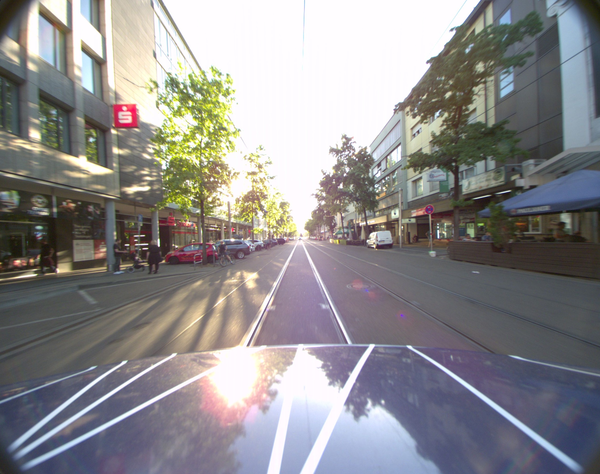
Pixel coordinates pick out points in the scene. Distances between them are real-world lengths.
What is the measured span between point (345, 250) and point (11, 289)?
21.6m

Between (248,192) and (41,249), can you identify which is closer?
(41,249)

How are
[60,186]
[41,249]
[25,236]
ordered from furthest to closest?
1. [25,236]
2. [41,249]
3. [60,186]

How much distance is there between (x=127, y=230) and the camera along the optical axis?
57.5 feet

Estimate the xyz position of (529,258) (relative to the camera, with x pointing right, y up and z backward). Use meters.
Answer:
(8.15, -0.68, -7.53)

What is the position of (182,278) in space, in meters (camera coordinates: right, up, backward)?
(-5.55, -1.84, -9.87)

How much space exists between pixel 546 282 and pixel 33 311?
14347 millimetres

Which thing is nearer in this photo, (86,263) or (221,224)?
(86,263)

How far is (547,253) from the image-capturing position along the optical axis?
22.0 feet

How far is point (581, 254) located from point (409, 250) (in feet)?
40.7

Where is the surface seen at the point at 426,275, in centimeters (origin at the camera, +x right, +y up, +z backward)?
(481, -139, -805)

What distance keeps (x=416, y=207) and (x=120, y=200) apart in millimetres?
22374

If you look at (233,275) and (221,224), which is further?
(221,224)

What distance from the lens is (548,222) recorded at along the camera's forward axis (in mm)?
11210

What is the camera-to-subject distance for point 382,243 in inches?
845

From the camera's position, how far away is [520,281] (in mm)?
6574

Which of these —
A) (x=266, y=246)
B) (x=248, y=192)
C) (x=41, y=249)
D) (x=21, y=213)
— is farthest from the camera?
(x=266, y=246)

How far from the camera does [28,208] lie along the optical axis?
7860mm

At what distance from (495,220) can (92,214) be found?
17832 mm

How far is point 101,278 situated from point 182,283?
4.52 metres

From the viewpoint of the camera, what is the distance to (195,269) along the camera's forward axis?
1330cm

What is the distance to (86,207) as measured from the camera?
1003cm

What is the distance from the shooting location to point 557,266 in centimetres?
645
